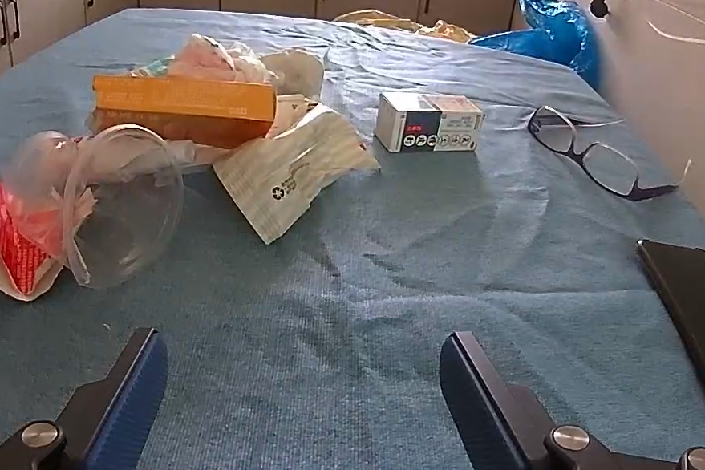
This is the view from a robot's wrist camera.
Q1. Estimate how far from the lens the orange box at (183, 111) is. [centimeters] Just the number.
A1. 25.7

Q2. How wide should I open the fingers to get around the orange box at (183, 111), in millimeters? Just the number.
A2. 37

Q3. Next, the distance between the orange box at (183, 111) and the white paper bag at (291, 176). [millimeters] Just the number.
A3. 69

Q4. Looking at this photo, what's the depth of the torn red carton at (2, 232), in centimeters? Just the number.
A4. 19.6

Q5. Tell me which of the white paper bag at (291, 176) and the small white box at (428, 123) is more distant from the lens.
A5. small white box

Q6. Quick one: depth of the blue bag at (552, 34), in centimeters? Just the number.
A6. 88.0

